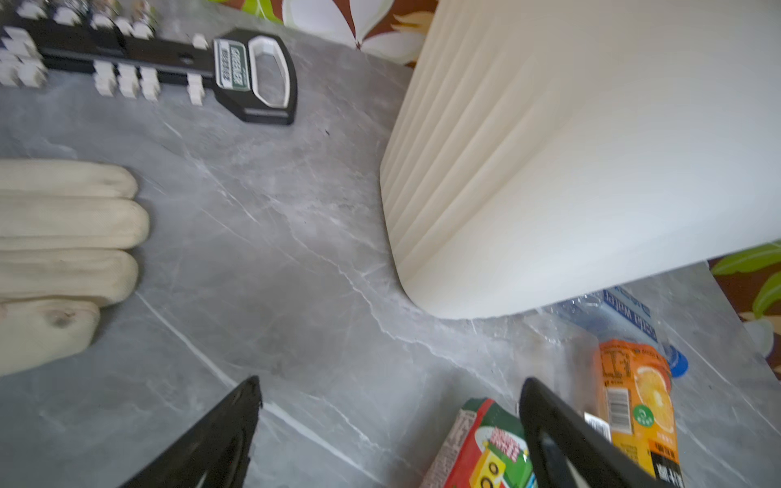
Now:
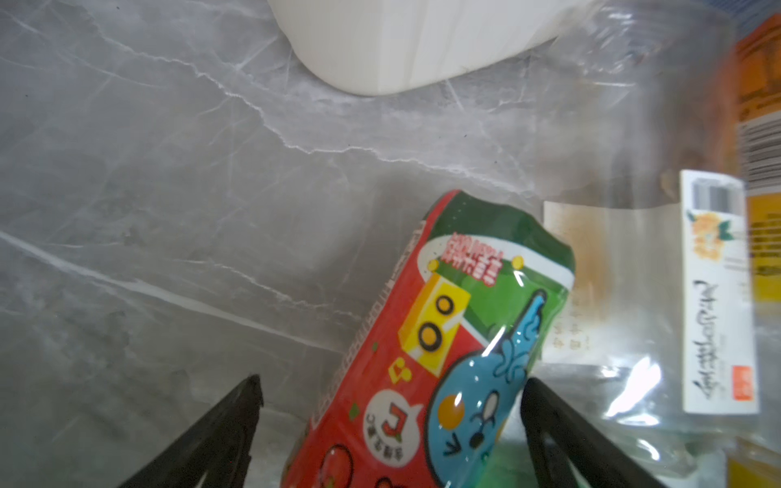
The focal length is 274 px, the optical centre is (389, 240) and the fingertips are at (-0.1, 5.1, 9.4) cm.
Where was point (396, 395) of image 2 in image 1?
out of view
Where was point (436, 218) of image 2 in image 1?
[483, 414]
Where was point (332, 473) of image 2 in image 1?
out of view
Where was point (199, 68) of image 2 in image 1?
[341, 269]
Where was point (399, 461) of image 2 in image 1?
out of view
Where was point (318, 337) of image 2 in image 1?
[381, 475]
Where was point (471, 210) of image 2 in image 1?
[502, 415]
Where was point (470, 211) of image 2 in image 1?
[502, 416]
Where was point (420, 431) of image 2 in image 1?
out of view
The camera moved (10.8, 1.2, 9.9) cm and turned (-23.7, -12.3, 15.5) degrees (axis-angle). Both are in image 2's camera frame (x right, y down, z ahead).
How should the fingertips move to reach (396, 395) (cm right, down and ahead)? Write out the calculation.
In image 1: out of view, so can't triangulate
Depth by eye ≈ 8.1 cm
Right of the camera ≈ 0.2 cm
Down from the camera ≈ 4.3 cm
From the fingertips = (right, down, depth) - fingertips = (0.2, 4.3, 8.1) - (-0.1, 5.1, 9.4) = (0.3, -0.8, -1.3) cm
Would closing now pinch that exact spot? maybe
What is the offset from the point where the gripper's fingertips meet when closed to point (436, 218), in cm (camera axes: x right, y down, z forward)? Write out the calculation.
In image 1: (483, 414)
Lens distortion: small
With the camera's turn undone = (483, 414) rotated by (23.7, 12.3, -15.5) degrees = (564, 257)
Shift in x = 564 - 436 = 128 px
Pixels from centre = 564 - 389 = 175 px
Depth = (focal length * move right - pixels from centre * move ahead) / shift = (274 * 10.8 - 175 * 9.9) / 128 = (2959.2 - 1732.5) / 128 = 1226.7 / 128 = 9.6 cm
Right of the camera = (x - centre x) * depth / focal length = (436 - 389) * 9.6 / 274 = 1.6 cm
Down from the camera = (y - centre y) * depth / focal length = (218 - 240) * 9.6 / 274 = -0.8 cm
From the fingertips = (right, down, depth) - fingertips = (1.6, -0.8, 9.6) - (-0.1, 5.1, 9.4) = (1.7, -5.9, 0.2) cm
Would closing now pinch that exact spot? no
